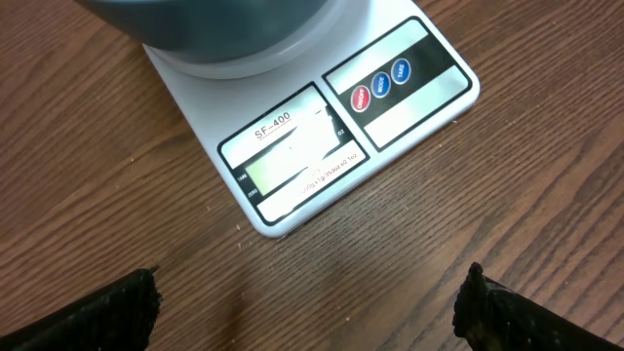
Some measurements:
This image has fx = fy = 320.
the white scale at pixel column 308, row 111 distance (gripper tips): 11.1 cm
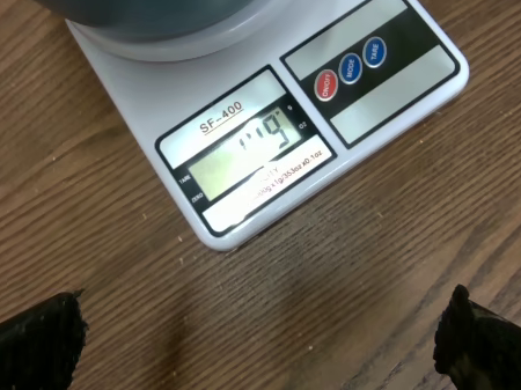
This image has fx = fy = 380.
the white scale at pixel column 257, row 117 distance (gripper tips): 10.5 cm
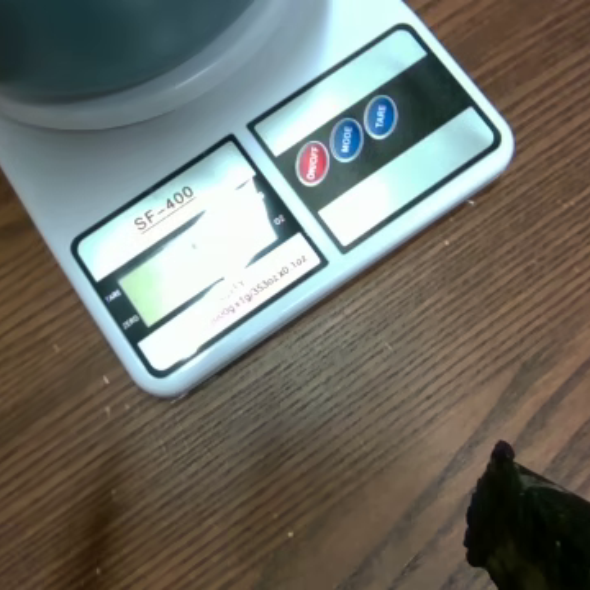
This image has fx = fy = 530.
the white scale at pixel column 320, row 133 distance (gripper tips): 12.8 cm
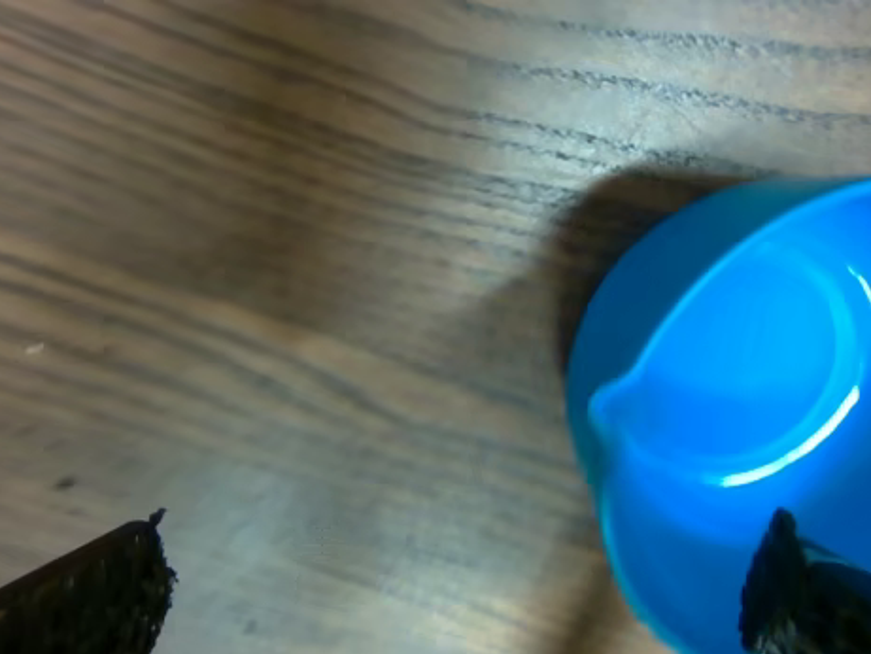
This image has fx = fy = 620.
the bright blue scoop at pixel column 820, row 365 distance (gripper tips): 9.4 cm
